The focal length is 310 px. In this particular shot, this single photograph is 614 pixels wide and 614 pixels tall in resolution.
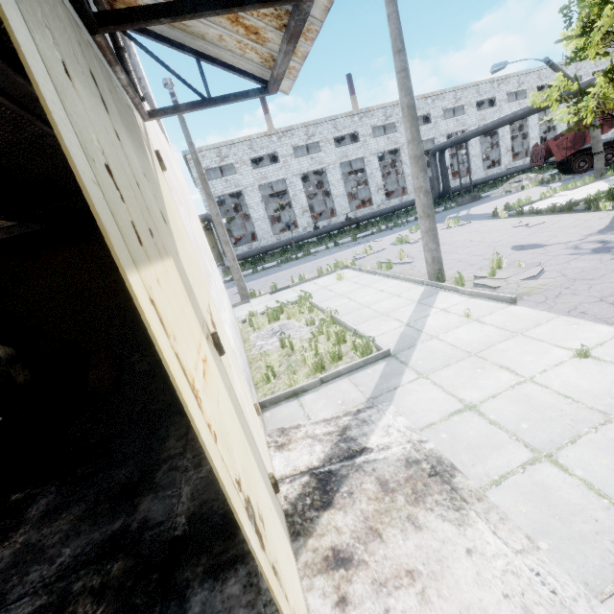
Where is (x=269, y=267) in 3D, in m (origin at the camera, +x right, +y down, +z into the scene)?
(-2.83, -2.98, 22.95)

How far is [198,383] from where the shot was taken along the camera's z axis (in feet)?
4.53

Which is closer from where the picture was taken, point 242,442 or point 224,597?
point 242,442

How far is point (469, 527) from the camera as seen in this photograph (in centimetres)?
271

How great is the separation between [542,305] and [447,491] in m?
4.95

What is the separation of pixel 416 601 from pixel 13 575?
4.02m

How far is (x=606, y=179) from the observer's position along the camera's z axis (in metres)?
17.9

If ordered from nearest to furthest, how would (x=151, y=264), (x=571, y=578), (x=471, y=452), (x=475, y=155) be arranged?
(x=151, y=264)
(x=571, y=578)
(x=471, y=452)
(x=475, y=155)

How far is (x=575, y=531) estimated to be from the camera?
2.54 m

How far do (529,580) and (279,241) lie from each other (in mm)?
28424

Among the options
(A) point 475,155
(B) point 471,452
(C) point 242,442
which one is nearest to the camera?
(C) point 242,442

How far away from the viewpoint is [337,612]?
218cm

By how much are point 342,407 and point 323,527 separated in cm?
220

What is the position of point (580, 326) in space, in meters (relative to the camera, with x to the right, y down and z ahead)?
(4.62, 0.33, 5.18)

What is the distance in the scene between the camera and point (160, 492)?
372 centimetres

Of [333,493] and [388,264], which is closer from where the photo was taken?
[333,493]

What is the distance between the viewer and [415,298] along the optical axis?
855 centimetres

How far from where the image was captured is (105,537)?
10.9 feet

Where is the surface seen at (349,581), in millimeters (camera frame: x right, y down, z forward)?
(329, 2118, 2365)

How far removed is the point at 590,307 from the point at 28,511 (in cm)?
944

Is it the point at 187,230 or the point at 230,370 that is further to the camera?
the point at 187,230

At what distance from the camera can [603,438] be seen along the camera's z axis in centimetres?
322

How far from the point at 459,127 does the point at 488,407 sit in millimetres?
41011
